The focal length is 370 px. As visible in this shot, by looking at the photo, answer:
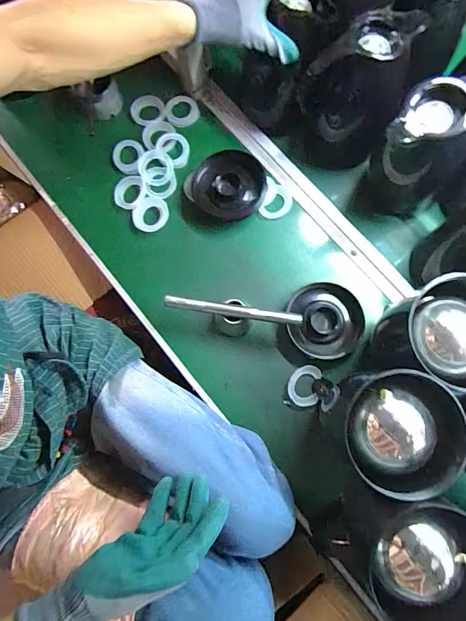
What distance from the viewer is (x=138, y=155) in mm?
647

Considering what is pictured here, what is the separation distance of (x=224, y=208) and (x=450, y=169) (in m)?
0.35

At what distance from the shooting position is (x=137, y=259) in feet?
2.08

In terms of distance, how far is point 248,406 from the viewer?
0.57 meters

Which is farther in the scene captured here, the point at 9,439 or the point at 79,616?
the point at 9,439

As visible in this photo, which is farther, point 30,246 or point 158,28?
point 30,246

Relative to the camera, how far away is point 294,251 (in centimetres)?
62.2

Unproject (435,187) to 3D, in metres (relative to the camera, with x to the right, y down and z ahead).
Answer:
(0.322, -0.195, 0.585)

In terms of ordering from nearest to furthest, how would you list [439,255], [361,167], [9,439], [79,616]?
1. [79,616]
2. [9,439]
3. [439,255]
4. [361,167]

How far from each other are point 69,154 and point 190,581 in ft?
2.24

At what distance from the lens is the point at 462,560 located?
38.1 cm

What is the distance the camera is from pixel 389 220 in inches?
25.15

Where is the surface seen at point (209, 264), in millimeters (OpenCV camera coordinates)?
(-39, -79, 629)

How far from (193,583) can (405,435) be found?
290 mm

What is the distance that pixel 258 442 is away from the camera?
19.81 inches

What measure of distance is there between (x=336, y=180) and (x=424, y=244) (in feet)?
0.61

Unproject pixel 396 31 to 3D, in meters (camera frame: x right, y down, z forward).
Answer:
(0.216, -0.367, 0.483)

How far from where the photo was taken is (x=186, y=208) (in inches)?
25.20

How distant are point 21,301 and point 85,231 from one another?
0.17 m

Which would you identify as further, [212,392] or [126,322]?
[126,322]

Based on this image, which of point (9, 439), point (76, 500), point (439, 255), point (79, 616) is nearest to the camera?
point (79, 616)

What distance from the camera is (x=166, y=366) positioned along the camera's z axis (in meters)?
0.66

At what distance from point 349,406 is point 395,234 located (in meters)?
0.36
